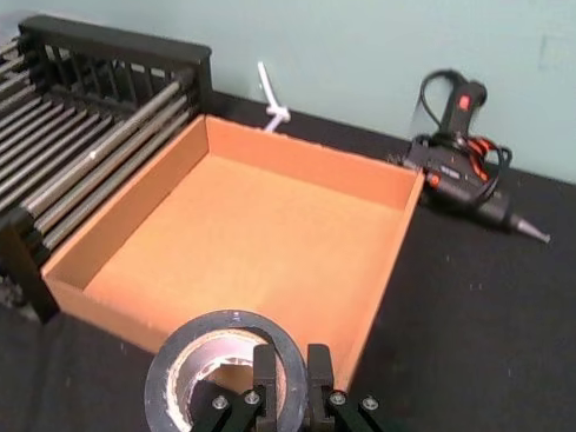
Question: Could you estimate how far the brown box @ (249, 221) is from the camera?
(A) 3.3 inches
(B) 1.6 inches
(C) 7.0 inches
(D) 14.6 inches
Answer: D

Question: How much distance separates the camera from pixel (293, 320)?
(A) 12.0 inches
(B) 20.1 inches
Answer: A

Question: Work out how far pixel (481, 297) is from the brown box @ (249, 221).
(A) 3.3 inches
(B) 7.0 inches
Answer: B

